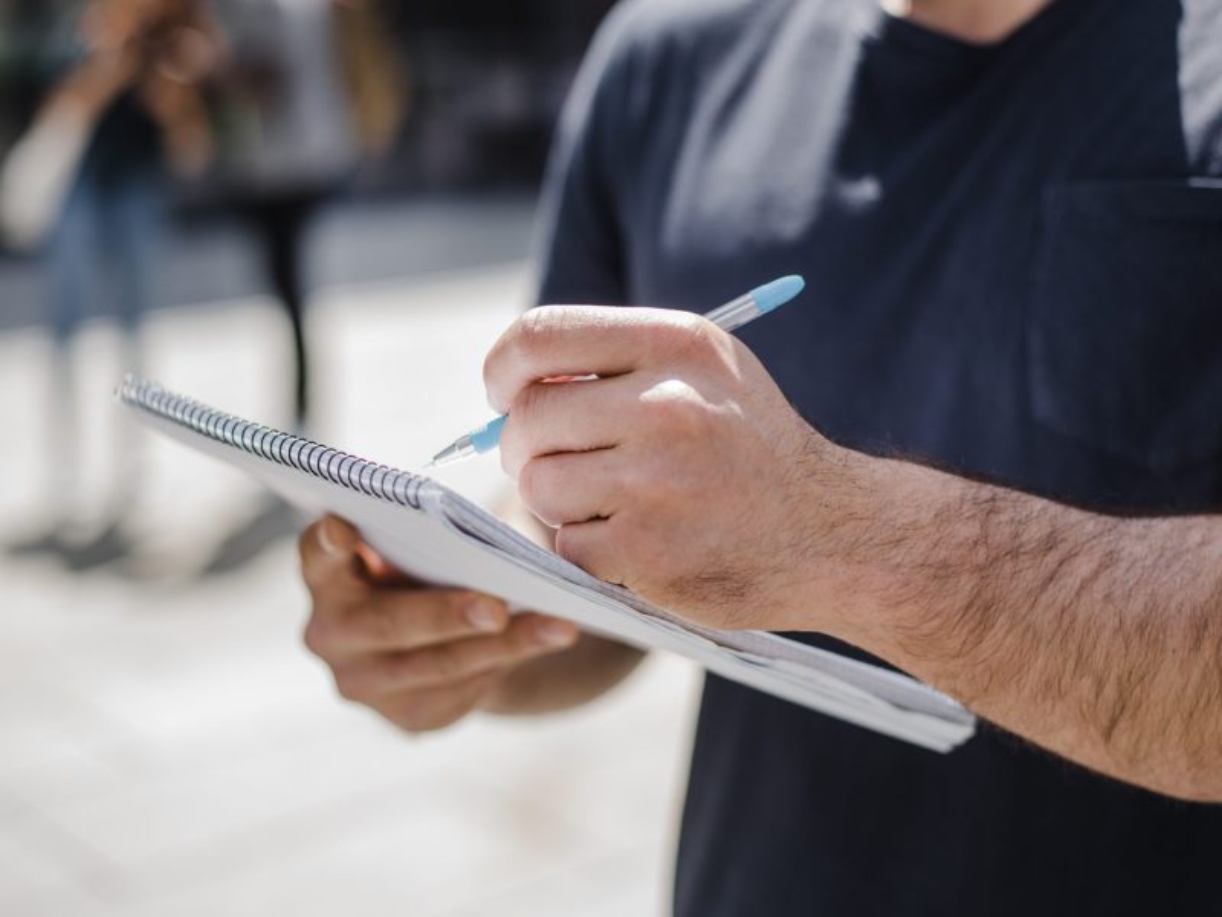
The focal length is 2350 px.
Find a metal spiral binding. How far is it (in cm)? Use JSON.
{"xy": [274, 443], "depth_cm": 74.8}
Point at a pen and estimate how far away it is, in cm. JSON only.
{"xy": [718, 318], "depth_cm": 78.0}
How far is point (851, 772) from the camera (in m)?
0.938
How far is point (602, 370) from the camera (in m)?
0.715
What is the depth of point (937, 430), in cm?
90.7
